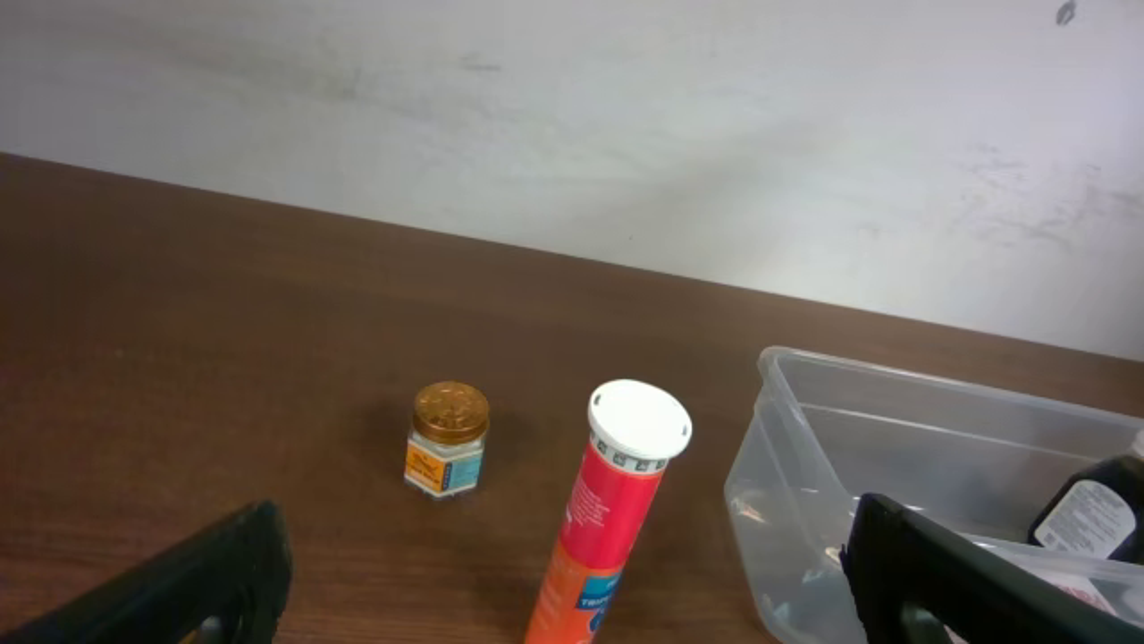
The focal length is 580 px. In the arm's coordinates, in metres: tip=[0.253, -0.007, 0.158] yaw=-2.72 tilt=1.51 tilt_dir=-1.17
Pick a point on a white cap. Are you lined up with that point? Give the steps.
White cap: pixel (640, 421)
Going straight down, the gripper lands: below the image
Error right in the image ≈ 0.030 m
Error up in the image ≈ 0.076 m
Image right, in the arm's axes = (cos(yaw), sin(yaw)) = (cos(-2.72), sin(-2.72)) = (-0.912, -0.409)
Image up, in the arm's axes = (-sin(yaw), cos(yaw)) = (0.409, -0.912)
Move = error right × image right + error up × image up = 0.030 × (-0.912, -0.409) + 0.076 × (0.409, -0.912) = (0.004, -0.082) m
Goal = tip + move = (0.253, -0.007) + (0.004, -0.082) = (0.257, -0.089) m
Distance to move = √(0.004² + (-0.082)²) = 0.082 m
Lined up (within 0.02 m)? 0.082 ≥ 0.02, so no
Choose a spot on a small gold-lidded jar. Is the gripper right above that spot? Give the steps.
Small gold-lidded jar: pixel (451, 405)
Going straight down, the gripper lands: below the image
Error right in the image ≈ -0.036 m
Error up in the image ≈ 0.176 m
Image right, in the arm's axes = (cos(yaw), sin(yaw)) = (cos(-2.72), sin(-2.72)) = (-0.912, -0.409)
Image up, in the arm's axes = (-sin(yaw), cos(yaw)) = (0.409, -0.912)
Move = error right × image right + error up × image up = -0.036 × (-0.912, -0.409) + 0.176 × (0.409, -0.912) = (0.105, -0.146) m
Goal = tip + move = (0.253, -0.007) + (0.105, -0.146) = (0.358, -0.153) m
Distance to move = √(0.105² + (-0.146)²) = 0.180 m
Lined up (within 0.02 m)? 0.180 ≥ 0.02, so no
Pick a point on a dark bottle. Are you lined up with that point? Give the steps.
Dark bottle: pixel (1091, 521)
Going straight down, the gripper lands: below the image
Error right in the image ≈ 0.345 m
Error up in the image ≈ 0.174 m
Image right, in the arm's axes = (cos(yaw), sin(yaw)) = (cos(-2.72), sin(-2.72)) = (-0.912, -0.409)
Image up, in the arm's axes = (-sin(yaw), cos(yaw)) = (0.409, -0.912)
Move = error right × image right + error up × image up = 0.345 × (-0.912, -0.409) + 0.174 × (0.409, -0.912) = (-0.243, -0.300) m
Goal = tip + move = (0.253, -0.007) + (-0.243, -0.300) = (0.010, -0.307) m
Distance to move = √((-0.243)² + (-0.300)²) = 0.386 m
Lined up (within 0.02 m)? 0.386 ≥ 0.02, so no
